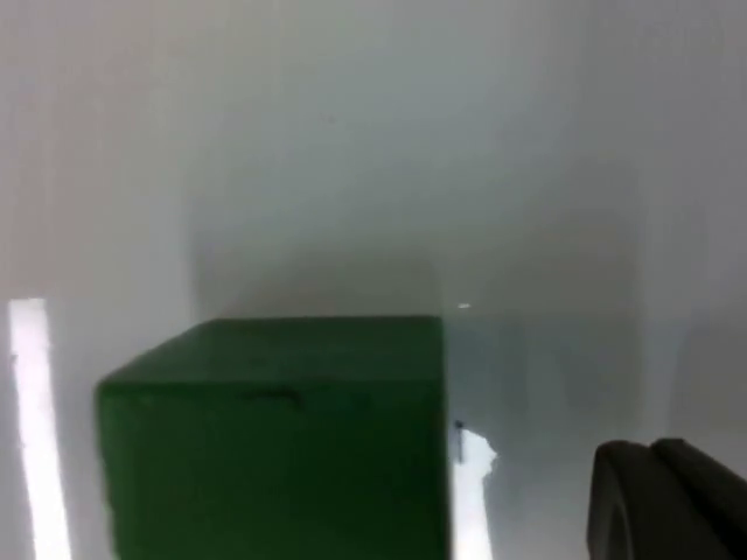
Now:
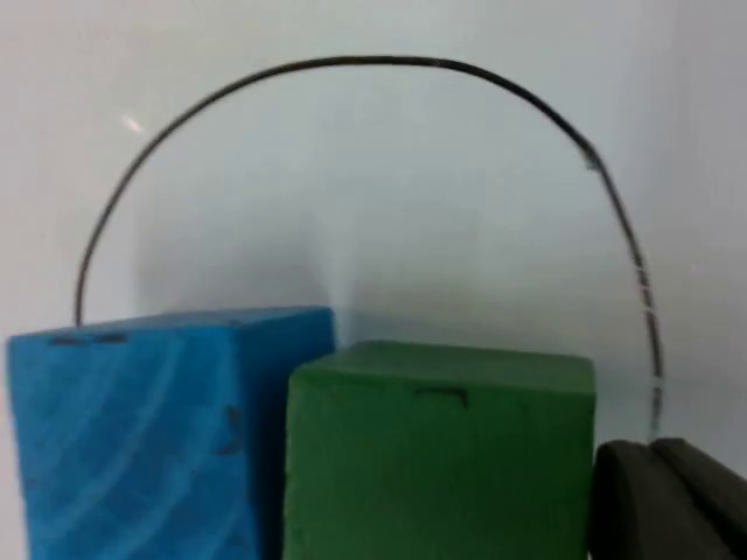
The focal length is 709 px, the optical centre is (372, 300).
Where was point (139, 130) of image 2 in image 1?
out of view
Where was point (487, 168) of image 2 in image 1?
out of view
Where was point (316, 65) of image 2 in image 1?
out of view
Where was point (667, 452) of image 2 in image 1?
on the gripper
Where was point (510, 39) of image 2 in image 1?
out of view
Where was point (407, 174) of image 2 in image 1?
out of view
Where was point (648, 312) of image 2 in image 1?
out of view
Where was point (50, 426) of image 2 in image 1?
out of view
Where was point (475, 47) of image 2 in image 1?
out of view
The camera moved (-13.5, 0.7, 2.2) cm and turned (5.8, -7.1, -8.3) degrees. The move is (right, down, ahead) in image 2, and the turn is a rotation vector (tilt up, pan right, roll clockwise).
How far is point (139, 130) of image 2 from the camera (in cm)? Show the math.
Match in image 1: out of view, so can't triangulate
Depth by eye: about 18.3 cm
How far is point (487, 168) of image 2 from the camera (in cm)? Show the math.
Match in image 1: out of view, so can't triangulate
Depth by eye: about 15.7 cm
